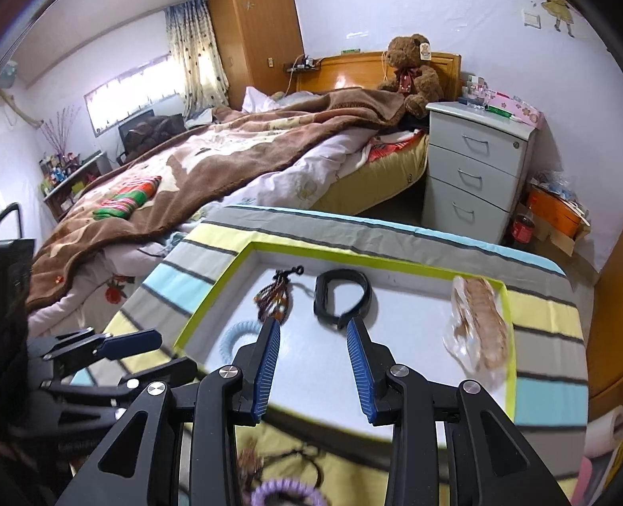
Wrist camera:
The camera depth at the spot at pixel <381, 388> is 0.07 metres.
The spot at pixel <379, 245> and the spot at pixel <183, 78> are 2.71 metres apart.
From the viewpoint of this photo, the spot at pixel <311, 459> is 0.13 metres away.
The range from the camera to the spot at pixel <320, 87> is 1.62 metres.
Measured from the camera, the spot at pixel <394, 216> is 1.06 metres away.
The spot at pixel <394, 216> and the spot at pixel <311, 459> sit about 1.06 metres from each other.
Relative to the camera, the spot at pixel <183, 78> sits at a depth of 1.77 metres.
